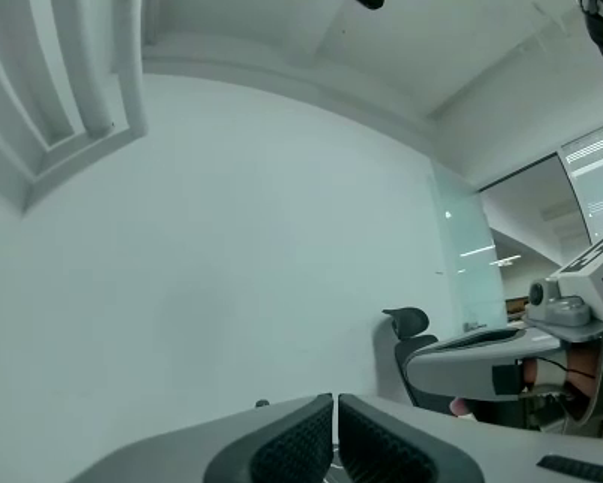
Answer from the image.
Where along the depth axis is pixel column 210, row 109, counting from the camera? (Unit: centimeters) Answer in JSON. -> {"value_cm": 124}
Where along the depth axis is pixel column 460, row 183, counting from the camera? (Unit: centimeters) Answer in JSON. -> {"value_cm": 194}
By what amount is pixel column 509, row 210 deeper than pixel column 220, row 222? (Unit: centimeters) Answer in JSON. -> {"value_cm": 174}
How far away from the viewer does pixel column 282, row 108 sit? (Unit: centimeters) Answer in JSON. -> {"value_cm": 143}
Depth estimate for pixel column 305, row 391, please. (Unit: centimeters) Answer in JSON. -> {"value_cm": 85}
